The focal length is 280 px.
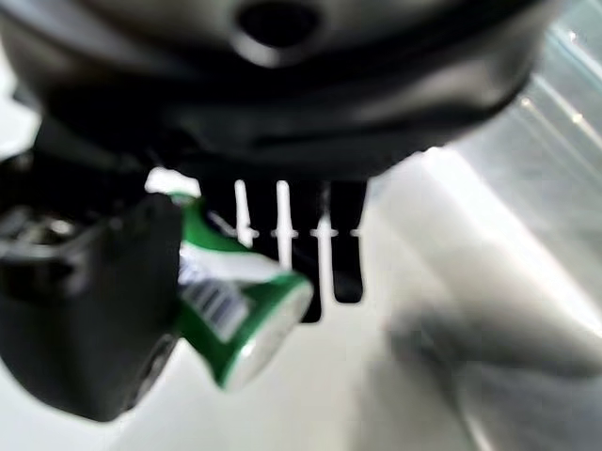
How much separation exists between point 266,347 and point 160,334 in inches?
1.61

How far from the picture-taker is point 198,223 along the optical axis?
0.359 feet

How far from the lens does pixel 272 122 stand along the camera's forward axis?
0.171 ft

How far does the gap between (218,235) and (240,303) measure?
0.094ft

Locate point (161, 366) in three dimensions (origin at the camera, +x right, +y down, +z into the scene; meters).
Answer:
(-0.043, 0.041, 0.088)

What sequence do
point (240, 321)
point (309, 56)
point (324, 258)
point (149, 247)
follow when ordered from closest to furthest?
point (309, 56), point (149, 247), point (240, 321), point (324, 258)

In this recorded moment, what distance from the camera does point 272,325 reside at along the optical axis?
0.105 m

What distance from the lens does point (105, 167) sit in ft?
0.199

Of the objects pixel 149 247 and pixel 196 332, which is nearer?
pixel 149 247

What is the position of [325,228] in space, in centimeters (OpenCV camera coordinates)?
(1.2, -0.3, 13.0)

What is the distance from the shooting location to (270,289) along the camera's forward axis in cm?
10.5

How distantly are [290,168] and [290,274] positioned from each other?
5.5cm

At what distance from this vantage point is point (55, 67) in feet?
0.149

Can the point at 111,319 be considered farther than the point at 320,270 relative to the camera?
No

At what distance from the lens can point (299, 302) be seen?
0.375ft

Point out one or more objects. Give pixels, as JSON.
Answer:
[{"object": "green can", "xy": [230, 315]}]

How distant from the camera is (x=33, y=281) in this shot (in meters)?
0.049
